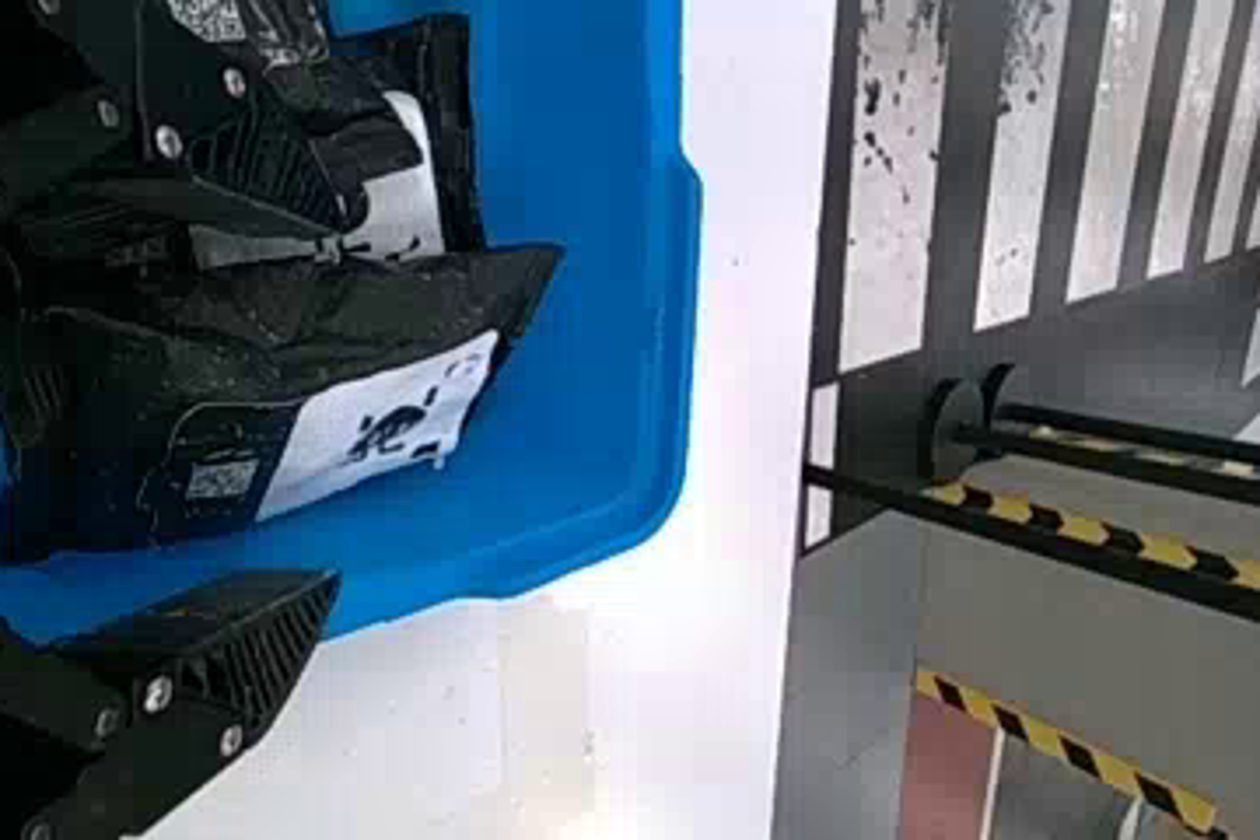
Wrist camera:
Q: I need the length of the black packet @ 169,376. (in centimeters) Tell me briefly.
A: Roughly 11.6 centimetres.
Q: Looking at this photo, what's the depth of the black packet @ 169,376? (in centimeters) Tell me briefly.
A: 14.7 centimetres or so.
